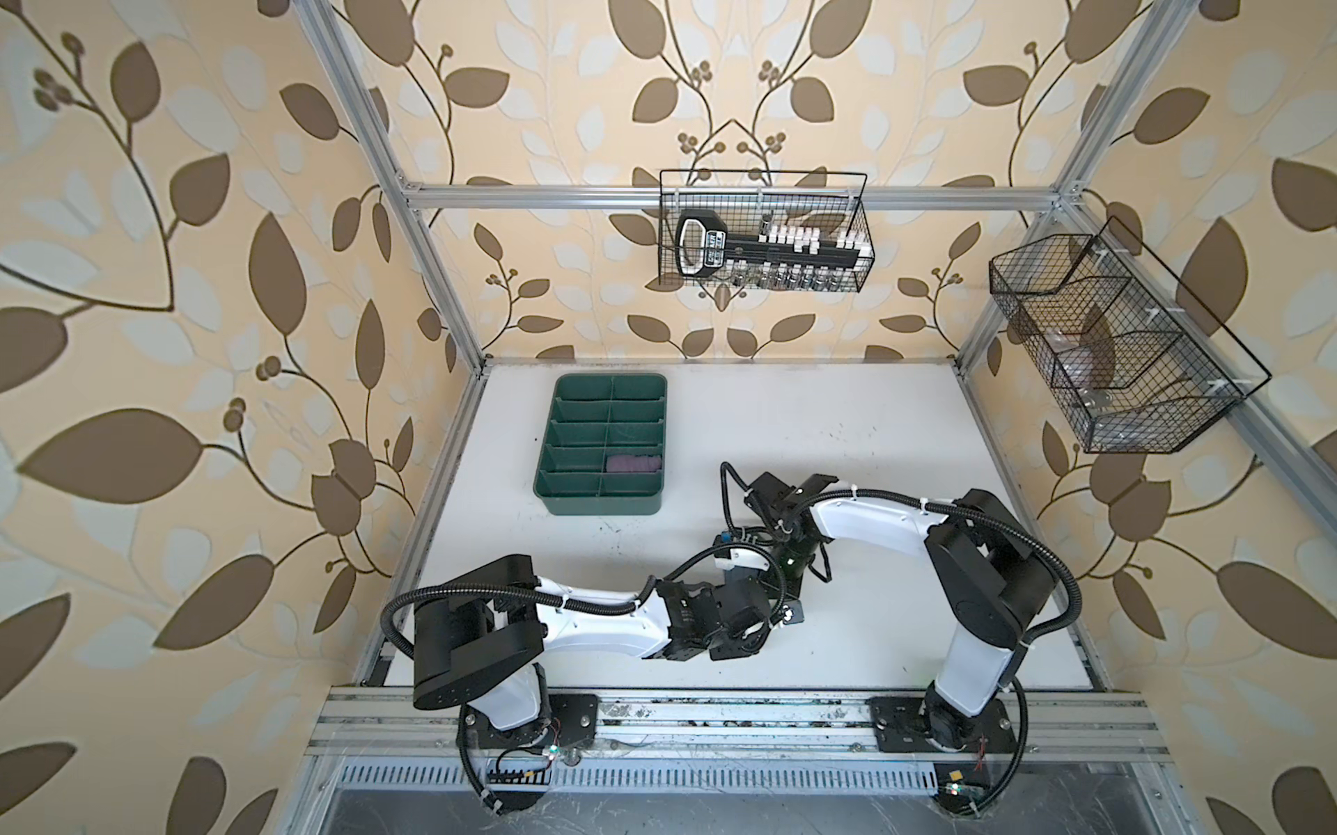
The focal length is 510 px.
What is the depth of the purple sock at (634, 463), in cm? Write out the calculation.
Endpoints: (606, 463), (662, 463)
True span ≈ 11.0 cm
Apparent span = 662 - 606 = 56 px
Distance from the camera = focal length · true span / apparent span = 510 · 11.0 / 56 = 100.2 cm
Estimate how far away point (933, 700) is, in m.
0.664
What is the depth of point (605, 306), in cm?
114.0
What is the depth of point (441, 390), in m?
1.084
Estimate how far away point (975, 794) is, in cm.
70.7
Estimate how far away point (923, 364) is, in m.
1.227
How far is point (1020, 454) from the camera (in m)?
1.068
